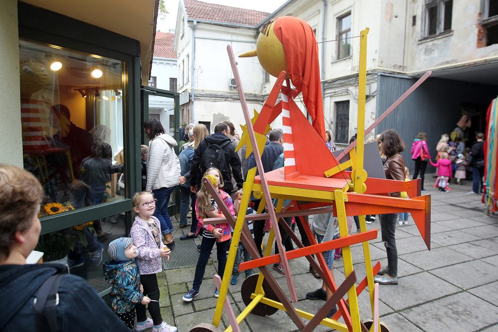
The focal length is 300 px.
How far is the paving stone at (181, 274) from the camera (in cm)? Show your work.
Edges: (165, 276), (194, 274)
Physical size ≈ 36.2 cm
Apparent size = √((194 − 165)² + (276 − 274)²) = 29 px
Depth = focal length × physical size ÷ apparent size = 300 × 36.2 ÷ 29 = 374.5 cm
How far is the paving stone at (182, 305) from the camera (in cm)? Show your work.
Edges: (171, 302), (196, 302)
Physical size ≈ 25.5 cm
Apparent size = 196 − 171 = 25 px
Depth = focal length × physical size ÷ apparent size = 300 × 25.5 ÷ 25 = 306.0 cm
